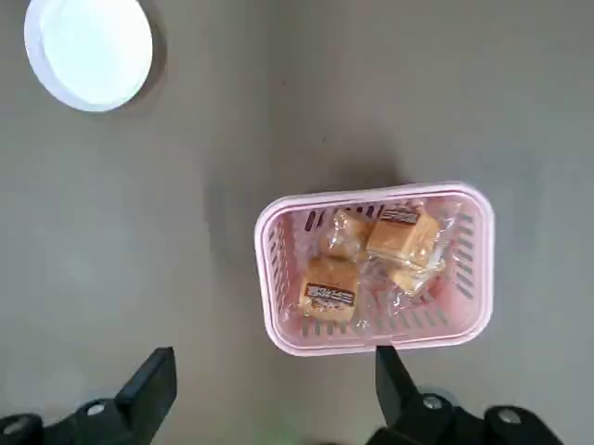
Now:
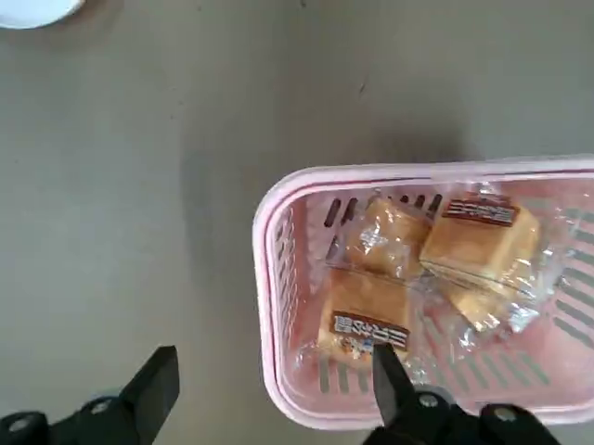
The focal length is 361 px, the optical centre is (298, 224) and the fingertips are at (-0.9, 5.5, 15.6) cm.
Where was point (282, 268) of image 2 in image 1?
[274, 258]
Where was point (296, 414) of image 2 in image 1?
[286, 347]
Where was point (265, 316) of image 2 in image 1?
[264, 289]
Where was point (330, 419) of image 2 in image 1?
[308, 350]
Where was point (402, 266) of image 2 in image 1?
[356, 254]
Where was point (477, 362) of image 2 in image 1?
[406, 313]
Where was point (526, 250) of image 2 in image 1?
[426, 240]
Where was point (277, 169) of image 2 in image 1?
[269, 189]
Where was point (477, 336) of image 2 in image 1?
[408, 299]
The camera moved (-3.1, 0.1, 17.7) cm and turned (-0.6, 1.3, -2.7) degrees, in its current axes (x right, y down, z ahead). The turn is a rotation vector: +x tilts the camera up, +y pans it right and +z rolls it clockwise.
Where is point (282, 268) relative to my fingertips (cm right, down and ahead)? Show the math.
Match in image 1: (274, 258)
Lens distortion: small
Without the rotation = (274, 258) rotated by (0.6, -1.3, 2.7) degrees = (264, 253)
Disparity in x = 264 - 282 = -18 px
Pixels from centre = 264 - 298 = -34 px
Depth = (focal length * move right - pixels from centre * move ahead) / disparity = (361 * (-3.1) - (-34) * 17.7) / (-18) = (-1119.1 - (-601.8)) / (-18) = -517.3 / (-18) = 28.7 cm
Right of the camera = (x - centre x) * depth / focal length = (282 - 298) * 28.7 / 361 = -1.3 cm
Down from the camera = (y - centre y) * depth / focal length = (268 - 224) * 28.7 / 361 = 3.5 cm
Offset = (right, down, depth) - fingertips = (-1.3, 3.5, 28.7) - (-0.9, 5.5, 15.6) = (-0.4, -2.0, 13.1) cm
Between the fingers? no
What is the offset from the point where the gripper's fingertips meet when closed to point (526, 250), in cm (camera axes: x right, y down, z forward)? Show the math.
Match in image 1: (426, 240)
Lens distortion: small
Without the rotation = (426, 240) rotated by (0.6, -1.3, 2.7) degrees = (416, 242)
Disparity in x = 416 - 526 = -110 px
Pixels from centre = 416 - 298 = 118 px
Depth = (focal length * move right - pixels from centre * move ahead) / disparity = (361 * (-3.1) - 118 * 17.7) / (-110) = (-1119.1 - 2088.6) / (-110) = -3207.7 / (-110) = 29.2 cm
Right of the camera ~ 18.7 cm
Down from the camera ~ 2.2 cm
Offset = (right, down, depth) - fingertips = (18.7, 2.2, 29.2) - (-0.9, 5.5, 15.6) = (19.6, -3.3, 13.6) cm
Between the fingers? no
